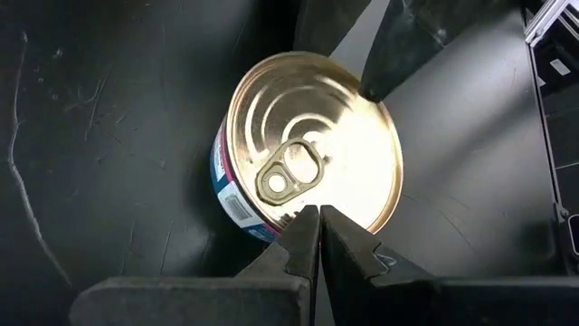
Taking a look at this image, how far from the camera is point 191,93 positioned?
0.462 ft

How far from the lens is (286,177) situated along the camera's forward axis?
104 millimetres

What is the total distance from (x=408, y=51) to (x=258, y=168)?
0.070 meters

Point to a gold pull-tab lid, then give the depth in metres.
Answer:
[308, 136], 0.115 metres

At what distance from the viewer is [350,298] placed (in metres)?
0.068

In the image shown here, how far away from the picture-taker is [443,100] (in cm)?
24.6

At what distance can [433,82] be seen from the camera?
0.247 m

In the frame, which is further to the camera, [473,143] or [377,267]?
[473,143]

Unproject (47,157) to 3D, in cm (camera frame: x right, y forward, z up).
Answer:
(-9.0, 10.7, 0.3)

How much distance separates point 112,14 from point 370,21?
179 millimetres

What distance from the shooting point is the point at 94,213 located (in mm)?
109

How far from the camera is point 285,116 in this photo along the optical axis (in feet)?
0.374

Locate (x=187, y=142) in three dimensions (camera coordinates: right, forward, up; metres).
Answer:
(-0.048, 0.133, 0.011)

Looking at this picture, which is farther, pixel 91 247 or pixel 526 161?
pixel 526 161

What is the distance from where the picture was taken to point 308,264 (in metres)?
0.063

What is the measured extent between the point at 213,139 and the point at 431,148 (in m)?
0.161

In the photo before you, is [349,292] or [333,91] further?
[333,91]

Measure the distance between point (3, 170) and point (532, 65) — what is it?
505 mm
